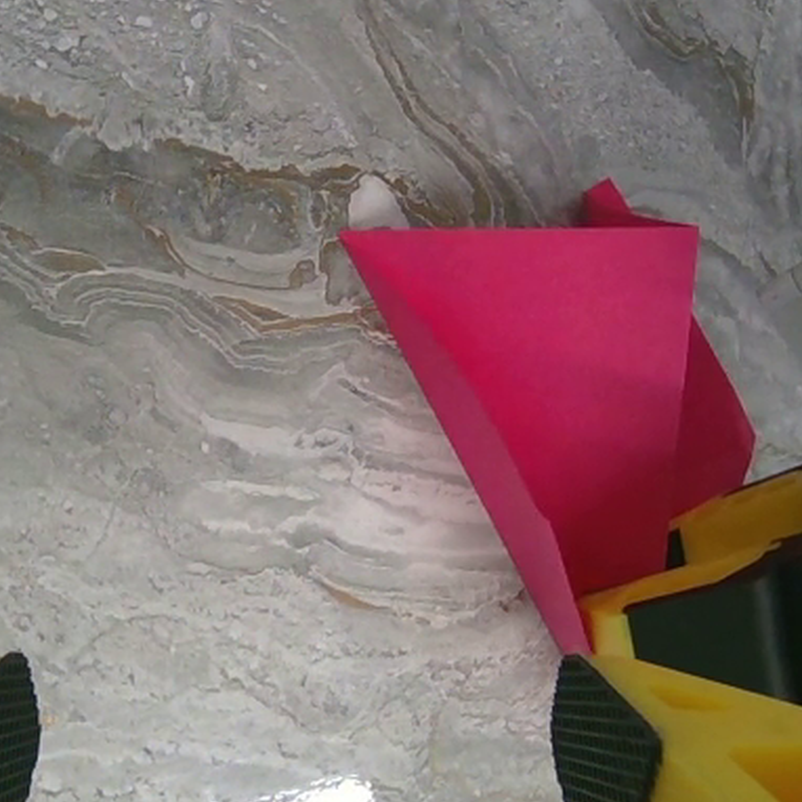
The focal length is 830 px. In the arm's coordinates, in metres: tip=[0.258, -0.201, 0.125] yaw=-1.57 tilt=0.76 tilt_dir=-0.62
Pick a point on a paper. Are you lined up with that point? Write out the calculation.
Paper: at (551, 349)
Going straight down, the gripper lands at: (61, 606)
Offset right in the image: about 0.139 m
Offset up in the image: about 0.070 m
Image right, in the arm's axes = (cos(yaw), sin(yaw)) = (cos(-1.57), sin(-1.57)) = (0.001, -1.000)
Image up, in the arm's axes = (-sin(yaw), cos(yaw)) = (1.000, 0.001)
Move = offset right * image right + offset up * image up = 0.139 * (0.001, -1.000) + 0.070 * (1.000, 0.001) = (0.070, -0.139) m
Goal = tip + move = (0.258, -0.201) + (0.070, -0.139) = (0.328, -0.340) m
Length of the move = sqrt(0.070^2 + (-0.139)^2) = 0.156 m
Lined up (within 0.02 m)? 0.156 >= 0.02, so no
